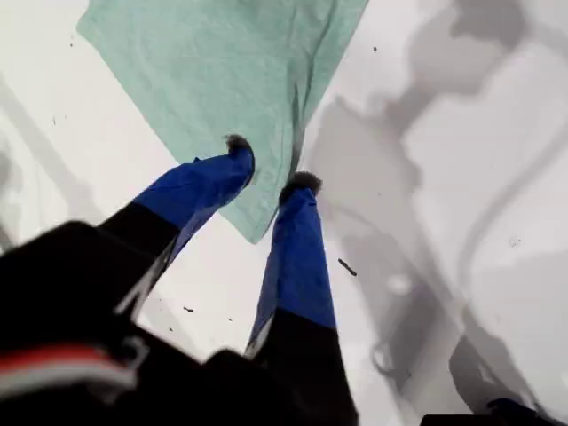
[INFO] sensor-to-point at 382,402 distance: 29.1 centimetres
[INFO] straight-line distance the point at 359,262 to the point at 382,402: 9.5 centimetres
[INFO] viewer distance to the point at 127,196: 39.6 centimetres
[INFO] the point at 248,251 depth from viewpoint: 33.2 centimetres
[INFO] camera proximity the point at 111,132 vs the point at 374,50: the point at 374,50
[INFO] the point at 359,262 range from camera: 28.8 centimetres
